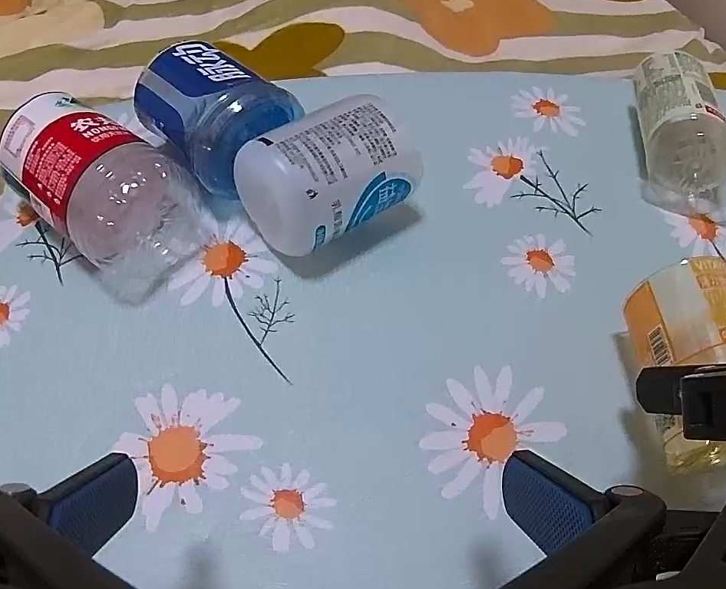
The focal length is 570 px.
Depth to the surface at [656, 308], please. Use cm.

The camera is 20.5 cm from the surface at [656, 308].

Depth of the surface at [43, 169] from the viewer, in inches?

Approximately 9.4 in.

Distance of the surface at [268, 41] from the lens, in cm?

Maybe 67.9 cm.

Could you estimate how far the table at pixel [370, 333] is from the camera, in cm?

I'd say 25.4 cm.

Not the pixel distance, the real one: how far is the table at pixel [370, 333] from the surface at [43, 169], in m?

Around 0.174 m, point to point.

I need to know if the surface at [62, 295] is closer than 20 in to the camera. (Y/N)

Y

